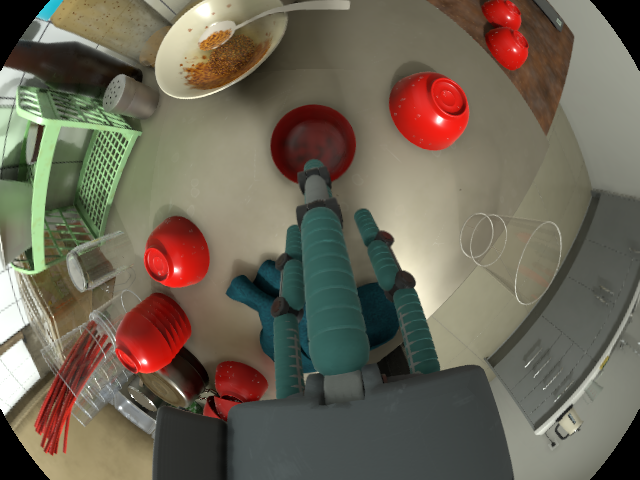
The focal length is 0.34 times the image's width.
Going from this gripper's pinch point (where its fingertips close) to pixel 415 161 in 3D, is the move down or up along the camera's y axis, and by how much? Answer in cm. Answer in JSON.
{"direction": "up", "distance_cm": 7.5}

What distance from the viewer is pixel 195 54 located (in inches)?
7.14

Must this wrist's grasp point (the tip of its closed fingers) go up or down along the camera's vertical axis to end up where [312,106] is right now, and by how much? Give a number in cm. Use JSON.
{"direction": "up", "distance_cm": 12.0}

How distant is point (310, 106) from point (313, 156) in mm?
58

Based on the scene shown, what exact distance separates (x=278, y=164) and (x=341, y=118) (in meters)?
0.08

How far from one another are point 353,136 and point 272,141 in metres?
0.09

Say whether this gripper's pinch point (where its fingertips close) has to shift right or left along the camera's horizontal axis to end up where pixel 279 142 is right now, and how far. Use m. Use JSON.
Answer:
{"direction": "left", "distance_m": 0.049}

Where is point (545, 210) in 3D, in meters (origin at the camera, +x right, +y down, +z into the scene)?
(1.697, -0.222, 0.996)

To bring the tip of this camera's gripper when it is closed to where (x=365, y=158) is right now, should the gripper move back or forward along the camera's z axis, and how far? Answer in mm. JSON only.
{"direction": "forward", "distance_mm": 64}

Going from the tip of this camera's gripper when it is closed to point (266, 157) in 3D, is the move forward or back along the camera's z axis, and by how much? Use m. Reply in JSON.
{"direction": "forward", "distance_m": 0.066}

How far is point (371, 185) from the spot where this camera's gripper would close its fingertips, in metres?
0.10

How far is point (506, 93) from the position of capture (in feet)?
0.65

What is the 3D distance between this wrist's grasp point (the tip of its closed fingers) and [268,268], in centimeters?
12.0

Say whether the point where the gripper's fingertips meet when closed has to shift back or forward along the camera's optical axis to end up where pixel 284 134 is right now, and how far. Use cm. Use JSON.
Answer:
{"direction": "forward", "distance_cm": 4.7}

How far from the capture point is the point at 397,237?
0.26m

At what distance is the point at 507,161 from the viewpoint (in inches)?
8.95

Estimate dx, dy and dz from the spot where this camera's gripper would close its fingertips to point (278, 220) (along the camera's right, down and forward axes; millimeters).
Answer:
(-55, -3, 85)

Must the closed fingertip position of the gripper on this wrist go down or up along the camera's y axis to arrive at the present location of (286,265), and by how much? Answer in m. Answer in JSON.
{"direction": "down", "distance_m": 0.039}

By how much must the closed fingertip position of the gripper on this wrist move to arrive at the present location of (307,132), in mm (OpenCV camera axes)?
(-19, -103, 55)

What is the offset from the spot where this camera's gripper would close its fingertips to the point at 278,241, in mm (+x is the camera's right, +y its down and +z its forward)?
(-56, 22, 92)
